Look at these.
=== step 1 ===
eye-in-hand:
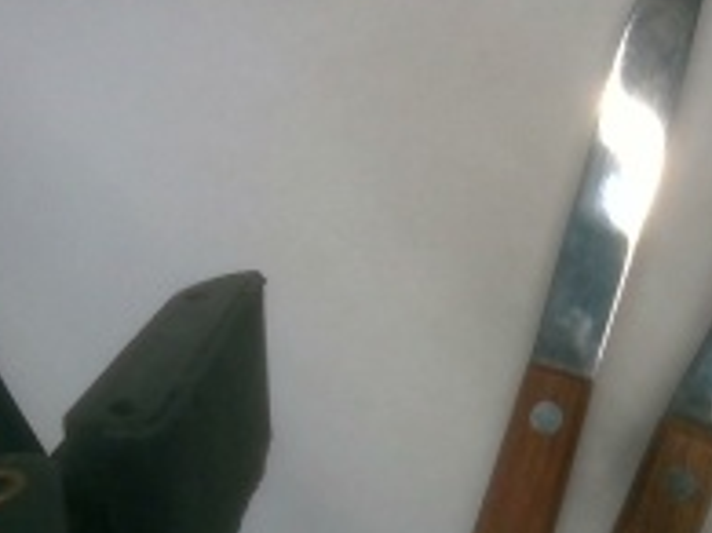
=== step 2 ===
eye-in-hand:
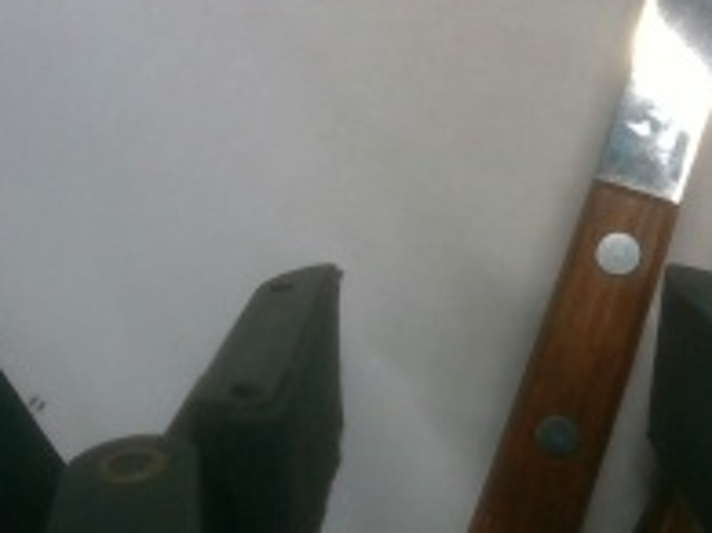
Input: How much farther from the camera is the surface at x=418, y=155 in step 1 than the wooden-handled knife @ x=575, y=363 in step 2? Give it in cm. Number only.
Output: 6.7
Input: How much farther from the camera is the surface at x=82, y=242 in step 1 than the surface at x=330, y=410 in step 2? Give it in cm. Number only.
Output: 10.1
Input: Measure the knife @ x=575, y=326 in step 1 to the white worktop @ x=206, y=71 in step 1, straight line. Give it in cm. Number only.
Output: 10.8
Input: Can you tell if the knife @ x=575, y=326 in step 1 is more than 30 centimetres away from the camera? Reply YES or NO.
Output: NO
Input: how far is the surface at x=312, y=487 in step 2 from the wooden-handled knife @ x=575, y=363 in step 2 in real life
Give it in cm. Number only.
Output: 4.5
